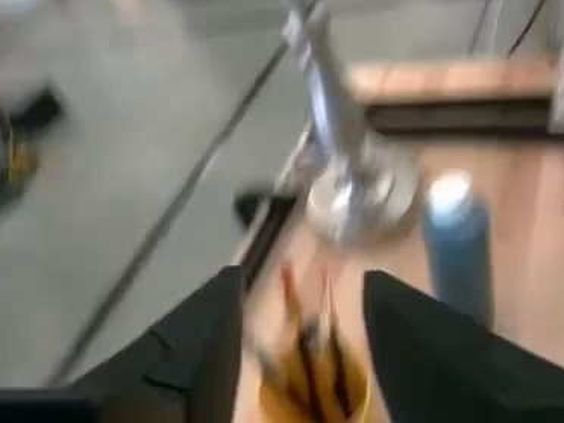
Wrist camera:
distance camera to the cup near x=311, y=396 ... 37 cm
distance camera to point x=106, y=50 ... 363 cm
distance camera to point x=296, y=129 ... 219 cm
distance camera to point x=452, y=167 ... 59 cm
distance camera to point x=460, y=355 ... 7 cm
